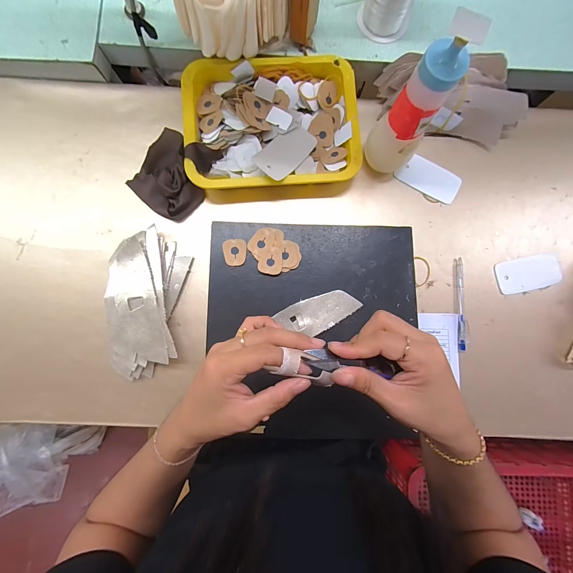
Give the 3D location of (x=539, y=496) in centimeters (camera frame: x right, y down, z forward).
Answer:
(66.4, 55.1, 73.7)

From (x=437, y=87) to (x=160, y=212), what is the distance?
0.384m

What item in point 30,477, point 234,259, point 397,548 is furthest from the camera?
point 30,477

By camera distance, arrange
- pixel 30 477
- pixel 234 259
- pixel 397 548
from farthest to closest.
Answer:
pixel 30 477 → pixel 234 259 → pixel 397 548

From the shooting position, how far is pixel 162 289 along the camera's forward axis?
40.0cm

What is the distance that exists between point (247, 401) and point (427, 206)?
404 mm

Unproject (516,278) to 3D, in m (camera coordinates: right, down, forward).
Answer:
(0.357, -0.012, 0.436)

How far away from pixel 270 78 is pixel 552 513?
119.3 centimetres

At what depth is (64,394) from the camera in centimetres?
40.8

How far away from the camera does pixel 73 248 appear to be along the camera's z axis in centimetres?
42.0

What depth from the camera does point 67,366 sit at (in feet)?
1.353

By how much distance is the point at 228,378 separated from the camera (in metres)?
0.212

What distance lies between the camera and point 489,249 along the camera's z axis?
44.2 centimetres

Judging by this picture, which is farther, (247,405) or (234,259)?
(234,259)

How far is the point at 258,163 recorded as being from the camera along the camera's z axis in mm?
394

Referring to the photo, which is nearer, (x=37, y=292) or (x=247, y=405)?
(x=247, y=405)

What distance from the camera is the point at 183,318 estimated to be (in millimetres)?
422

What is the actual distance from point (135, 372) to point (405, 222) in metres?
0.464

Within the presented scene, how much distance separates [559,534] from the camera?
72.3 centimetres

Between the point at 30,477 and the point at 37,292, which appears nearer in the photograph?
the point at 37,292

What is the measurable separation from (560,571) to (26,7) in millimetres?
1602

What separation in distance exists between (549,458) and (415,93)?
823 millimetres

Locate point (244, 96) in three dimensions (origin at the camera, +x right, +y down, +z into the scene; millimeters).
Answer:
(-61, -275, 407)
